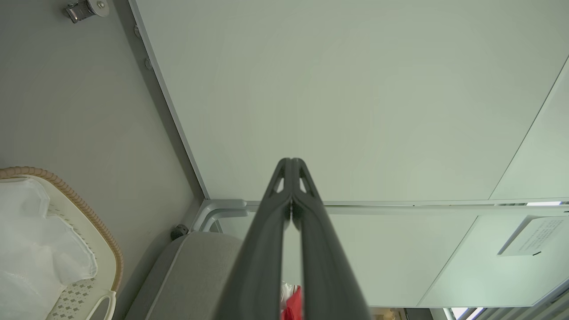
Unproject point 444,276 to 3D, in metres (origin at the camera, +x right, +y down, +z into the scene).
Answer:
(0.878, 0.688, 1.140)

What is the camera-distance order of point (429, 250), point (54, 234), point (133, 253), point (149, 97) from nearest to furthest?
point (54, 234) < point (133, 253) < point (149, 97) < point (429, 250)

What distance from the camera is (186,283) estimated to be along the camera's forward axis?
591 mm

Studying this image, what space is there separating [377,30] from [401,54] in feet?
0.294

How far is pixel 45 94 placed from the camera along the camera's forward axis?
1.343 feet

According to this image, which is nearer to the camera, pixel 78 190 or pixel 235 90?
pixel 78 190

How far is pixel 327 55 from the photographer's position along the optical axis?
0.584 meters

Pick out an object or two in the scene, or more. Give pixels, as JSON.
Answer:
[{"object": "printed notice", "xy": [529, 235]}]

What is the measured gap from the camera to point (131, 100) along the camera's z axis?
63.3 cm

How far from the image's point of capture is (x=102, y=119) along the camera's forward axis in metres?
0.538

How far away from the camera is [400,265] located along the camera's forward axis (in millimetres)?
1103

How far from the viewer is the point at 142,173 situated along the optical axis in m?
0.672

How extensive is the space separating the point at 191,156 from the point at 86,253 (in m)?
0.461

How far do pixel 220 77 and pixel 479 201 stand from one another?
107.7 cm

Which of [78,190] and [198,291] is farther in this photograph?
[198,291]

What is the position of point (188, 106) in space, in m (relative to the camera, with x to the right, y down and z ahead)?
(-0.314, -0.148, 0.703)

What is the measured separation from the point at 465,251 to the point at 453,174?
0.541 metres

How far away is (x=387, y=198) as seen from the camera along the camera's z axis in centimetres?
86.5
